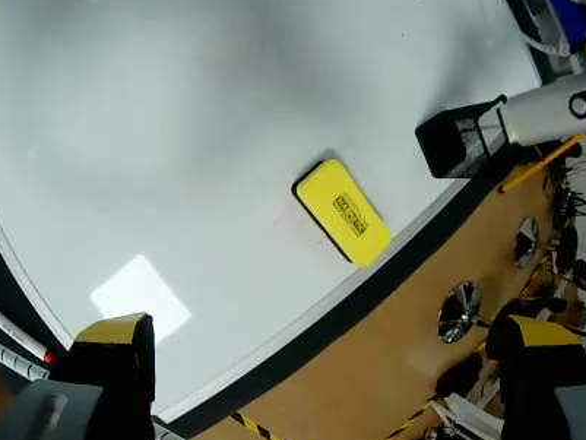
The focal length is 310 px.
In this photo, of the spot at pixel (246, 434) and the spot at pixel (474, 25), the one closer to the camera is the spot at pixel (474, 25).
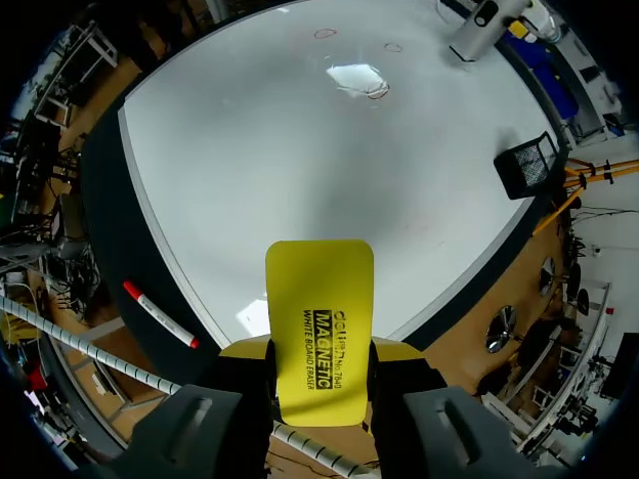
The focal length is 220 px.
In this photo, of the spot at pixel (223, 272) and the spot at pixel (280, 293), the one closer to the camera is the spot at pixel (280, 293).
